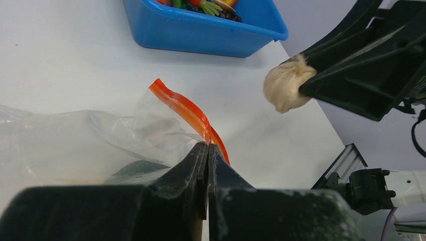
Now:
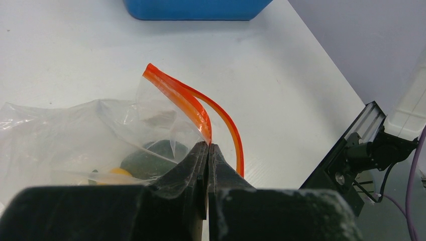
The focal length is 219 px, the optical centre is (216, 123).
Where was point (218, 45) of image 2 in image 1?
[215, 78]
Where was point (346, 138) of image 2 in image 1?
[326, 177]
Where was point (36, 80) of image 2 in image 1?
[35, 95]
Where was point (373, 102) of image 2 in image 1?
[352, 144]
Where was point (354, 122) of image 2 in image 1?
[335, 161]
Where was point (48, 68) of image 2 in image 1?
[49, 84]
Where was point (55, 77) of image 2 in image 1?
[54, 93]
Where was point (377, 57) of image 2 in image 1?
hidden
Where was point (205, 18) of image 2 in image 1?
[205, 52]
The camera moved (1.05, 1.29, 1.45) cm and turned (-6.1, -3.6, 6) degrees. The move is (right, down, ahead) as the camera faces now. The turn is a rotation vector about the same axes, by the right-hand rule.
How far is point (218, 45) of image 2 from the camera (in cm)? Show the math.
Match in image 1: (215, 78)
Lens distortion: small
Without the rotation = (215, 78) rotated by (6.1, 3.6, -6) degrees = (223, 53)
Shift in y = 53 - 45 = 8 px, too small to triangulate
Estimated depth ~ 49.1 cm
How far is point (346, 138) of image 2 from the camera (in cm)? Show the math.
Match in image 1: (326, 177)
Lens distortion: small
Without the rotation = (326, 177) rotated by (6.1, 3.6, -6) degrees = (346, 142)
Shift in y = 142 - 138 = 4 px, too small to triangulate
Estimated depth ~ 56.5 cm
